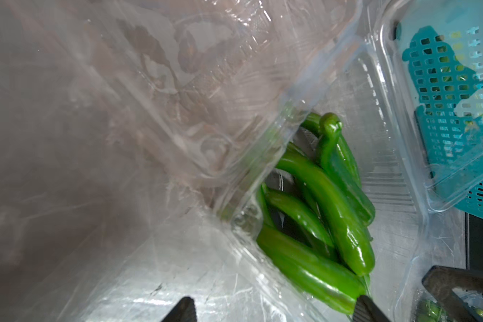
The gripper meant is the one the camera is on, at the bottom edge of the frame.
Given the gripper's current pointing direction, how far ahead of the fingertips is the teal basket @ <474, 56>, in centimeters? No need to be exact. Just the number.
18
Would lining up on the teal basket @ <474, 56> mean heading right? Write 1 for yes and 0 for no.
1
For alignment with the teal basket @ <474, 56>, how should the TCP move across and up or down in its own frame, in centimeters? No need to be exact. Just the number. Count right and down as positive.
(18, -8)
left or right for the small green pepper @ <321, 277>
right
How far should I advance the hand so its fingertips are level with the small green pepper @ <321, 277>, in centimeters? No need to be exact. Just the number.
3
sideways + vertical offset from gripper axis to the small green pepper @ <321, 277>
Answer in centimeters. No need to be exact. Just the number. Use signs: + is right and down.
(2, 2)
